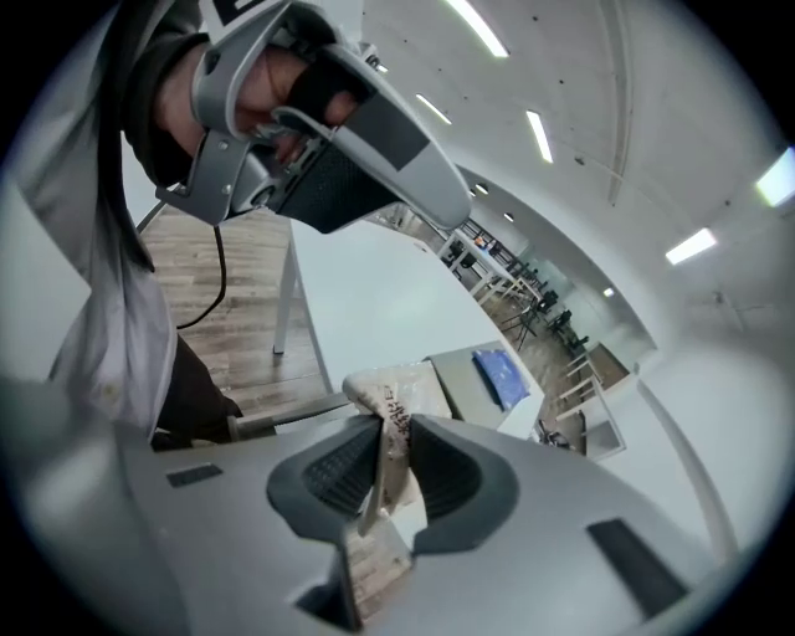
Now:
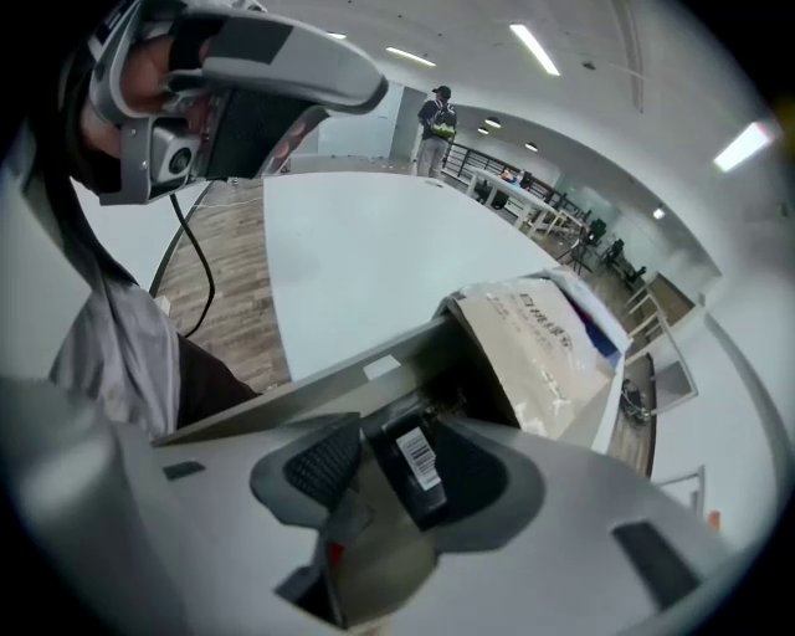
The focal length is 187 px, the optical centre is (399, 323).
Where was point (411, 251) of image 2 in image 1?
[400, 310]
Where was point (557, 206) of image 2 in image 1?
[516, 275]
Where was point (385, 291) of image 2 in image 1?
[383, 338]
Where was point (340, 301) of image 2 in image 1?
[357, 339]
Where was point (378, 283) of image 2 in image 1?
[379, 331]
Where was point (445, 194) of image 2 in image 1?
[425, 258]
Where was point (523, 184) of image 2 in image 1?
[492, 251]
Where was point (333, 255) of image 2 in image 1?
[351, 302]
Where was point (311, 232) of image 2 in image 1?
[333, 277]
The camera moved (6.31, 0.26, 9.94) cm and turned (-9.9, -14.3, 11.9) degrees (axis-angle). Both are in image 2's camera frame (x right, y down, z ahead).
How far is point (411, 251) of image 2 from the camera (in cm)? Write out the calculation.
Same point in image 1: (400, 310)
Lens distortion: small
Without the rotation = (400, 310) rotated by (9.9, 14.3, -11.9) degrees = (442, 271)
Disparity in x = 442 − 411 = 31 px
Pixels from centre = 442 − 399 = 43 px
Depth = (focal length × move right − pixels from centre × move ahead) ÷ disparity = (187 × 6.31 − 43 × 9.94) ÷ 31 = (1179.97 − 427.42) ÷ 31 = 752.55 ÷ 31 = 24.3 cm
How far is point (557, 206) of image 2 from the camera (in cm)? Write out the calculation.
Same point in image 1: (516, 275)
Lens distortion: too large to triangulate
Depth by eye ≈ 347.2 cm
